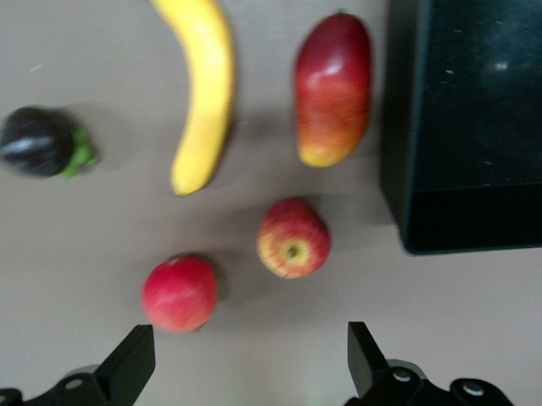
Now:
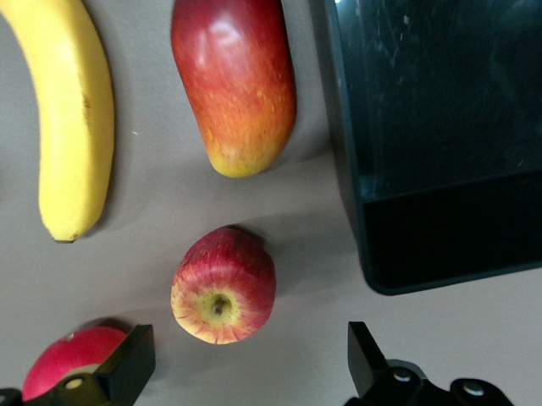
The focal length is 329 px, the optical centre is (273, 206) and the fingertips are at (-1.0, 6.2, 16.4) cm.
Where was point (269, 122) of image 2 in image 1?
[351, 136]
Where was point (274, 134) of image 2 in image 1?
[351, 144]
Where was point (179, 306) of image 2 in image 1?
[267, 249]
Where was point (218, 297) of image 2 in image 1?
[293, 246]
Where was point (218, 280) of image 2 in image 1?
[298, 235]
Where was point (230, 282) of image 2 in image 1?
[306, 237]
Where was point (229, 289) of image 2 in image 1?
[304, 242]
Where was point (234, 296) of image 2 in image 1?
[306, 246]
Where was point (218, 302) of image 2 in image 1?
[293, 249]
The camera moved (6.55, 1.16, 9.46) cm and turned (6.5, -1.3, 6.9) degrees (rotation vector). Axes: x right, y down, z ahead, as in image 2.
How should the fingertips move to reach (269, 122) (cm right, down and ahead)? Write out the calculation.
In image 1: (351, 136)
Lens distortion: small
Corrected for the turn = (351, 136) rotated by (-6.5, 1.3, -6.9) degrees = (351, 165)
Parallax in x = 351 - 269 = 82 px
Pixels from centre = 351 - 273 = 78 px
Depth = (focal length * move right - pixels from centre * move ahead) / parallax = (329 * 6.55 - 78 * 9.46) / 82 = (2154.95 - 737.88) / 82 = 1417.07 / 82 = 17.3 cm
Right of the camera = (x - centre x) * depth / focal length = (269 - 273) * 17.3 / 329 = -0.2 cm
Down from the camera = (y - centre y) * depth / focal length = (122 - 206) * 17.3 / 329 = -4.4 cm
Offset = (right, down, depth) - fingertips = (-0.2, -4.4, 17.3) - (-1.0, 6.2, 16.4) = (0.8, -10.6, 0.9) cm
If I closed now, would that point be between the fingertips? no
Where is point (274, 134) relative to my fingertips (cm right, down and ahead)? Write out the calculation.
In image 1: (351, 144)
Lens distortion: small
Corrected for the turn = (351, 144) rotated by (-6.5, 1.3, -6.9) degrees = (352, 172)
Parallax in x = 352 - 274 = 78 px
Pixels from centre = 352 - 273 = 79 px
Depth = (focal length * move right - pixels from centre * move ahead) / parallax = (329 * 6.55 - 79 * 9.46) / 78 = (2154.95 - 747.34) / 78 = 1407.61 / 78 = 18.0 cm
Right of the camera = (x - centre x) * depth / focal length = (274 - 273) * 18.0 / 329 = 0.1 cm
Down from the camera = (y - centre y) * depth / focal length = (134 - 206) * 18.0 / 329 = -3.9 cm
Offset = (right, down, depth) - fingertips = (0.1, -3.9, 18.0) - (-1.0, 6.2, 16.4) = (1.1, -10.1, 1.6) cm
If I closed now, would that point be between the fingertips? no
